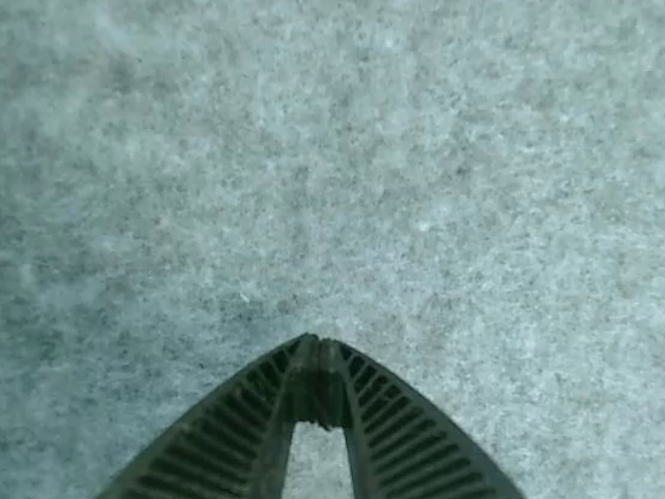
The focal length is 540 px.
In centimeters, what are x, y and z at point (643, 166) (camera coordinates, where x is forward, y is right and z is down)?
(14.7, 8.6, -2.3)

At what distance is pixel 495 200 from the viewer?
0.470ft

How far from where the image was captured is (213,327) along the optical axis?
13.7 cm

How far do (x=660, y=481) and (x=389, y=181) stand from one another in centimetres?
10.7

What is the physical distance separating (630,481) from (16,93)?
18.5 cm

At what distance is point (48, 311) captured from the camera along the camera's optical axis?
135 mm

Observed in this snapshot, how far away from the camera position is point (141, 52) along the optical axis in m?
0.141

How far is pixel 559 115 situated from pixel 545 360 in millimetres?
67

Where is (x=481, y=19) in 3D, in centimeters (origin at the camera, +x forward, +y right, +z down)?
(14.7, 4.1, -6.2)

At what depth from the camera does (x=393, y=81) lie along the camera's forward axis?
14.4cm

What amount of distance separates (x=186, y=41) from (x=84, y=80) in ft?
0.088

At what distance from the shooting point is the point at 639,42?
0.493 ft

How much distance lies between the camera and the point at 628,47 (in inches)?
5.90

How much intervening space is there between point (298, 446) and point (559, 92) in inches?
4.60

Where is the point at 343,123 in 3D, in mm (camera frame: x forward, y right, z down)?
(143, 3, -33)

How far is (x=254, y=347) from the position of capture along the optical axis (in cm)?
13.7

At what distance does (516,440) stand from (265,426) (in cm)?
7.4

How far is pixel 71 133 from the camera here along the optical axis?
139 millimetres
